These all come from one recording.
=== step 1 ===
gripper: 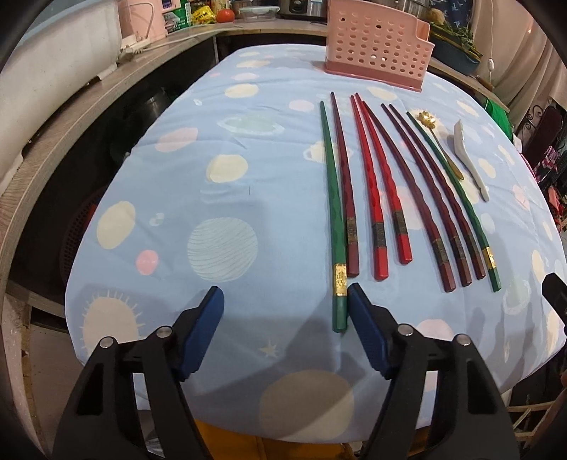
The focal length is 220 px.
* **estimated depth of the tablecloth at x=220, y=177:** 6.6 inches
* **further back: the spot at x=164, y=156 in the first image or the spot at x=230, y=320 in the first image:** the spot at x=164, y=156 in the first image
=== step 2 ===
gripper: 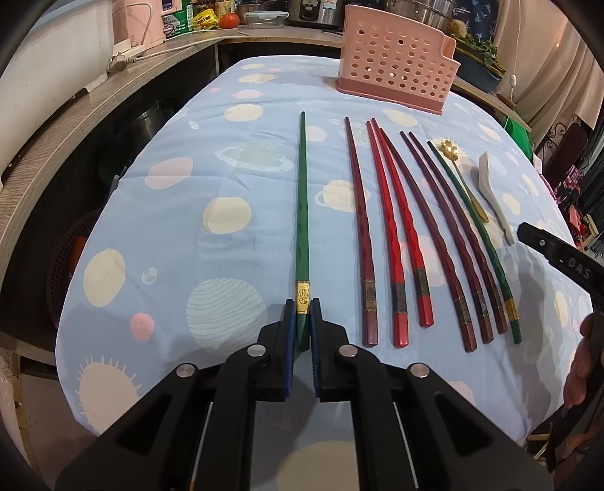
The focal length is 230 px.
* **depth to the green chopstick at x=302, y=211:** 6.4 inches
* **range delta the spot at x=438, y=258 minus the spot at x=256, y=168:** -1.2 inches
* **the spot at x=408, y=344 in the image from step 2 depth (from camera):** 4.8 inches
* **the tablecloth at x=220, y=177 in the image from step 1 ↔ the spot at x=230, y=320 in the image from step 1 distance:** 4.3 inches
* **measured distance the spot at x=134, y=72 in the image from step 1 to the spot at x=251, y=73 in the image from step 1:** 7.4 inches
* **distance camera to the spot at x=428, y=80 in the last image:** 9.9 inches
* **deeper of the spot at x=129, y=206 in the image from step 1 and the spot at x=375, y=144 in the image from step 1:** the spot at x=375, y=144 in the image from step 1
